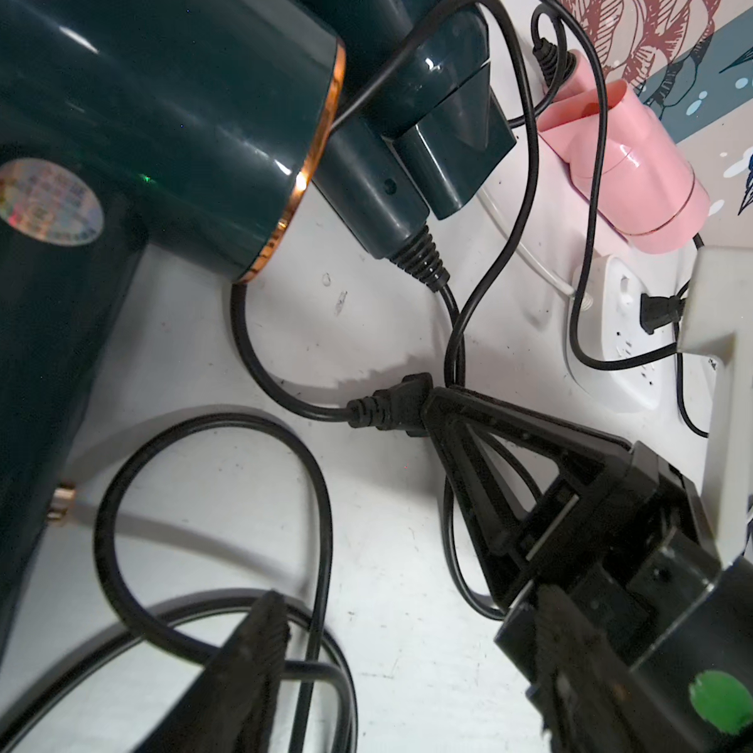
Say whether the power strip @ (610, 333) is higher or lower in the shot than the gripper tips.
In the shot, the power strip @ (610, 333) appears higher than the gripper tips.
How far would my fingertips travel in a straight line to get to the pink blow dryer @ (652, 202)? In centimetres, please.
The Euclidean distance from the gripper fingertips to the pink blow dryer @ (652, 202) is 34.2 cm.
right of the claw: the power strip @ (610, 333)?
yes
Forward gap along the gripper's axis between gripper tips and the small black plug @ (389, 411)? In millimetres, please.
Looking down the gripper's axis, the fingertips are behind the small black plug @ (389, 411) by 92 mm.
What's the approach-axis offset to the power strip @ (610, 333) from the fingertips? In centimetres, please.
To be level with the power strip @ (610, 333), the gripper must still advance 20.6 cm.
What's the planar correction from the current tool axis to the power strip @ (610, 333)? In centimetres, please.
The alignment correction needed for the power strip @ (610, 333) in the gripper's frame is 13.8 cm to the right and 2.3 cm down.
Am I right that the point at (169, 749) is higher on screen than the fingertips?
No.
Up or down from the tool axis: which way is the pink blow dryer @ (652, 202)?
To aim directly at the pink blow dryer @ (652, 202), the end effector must shift, in its own frame, up.
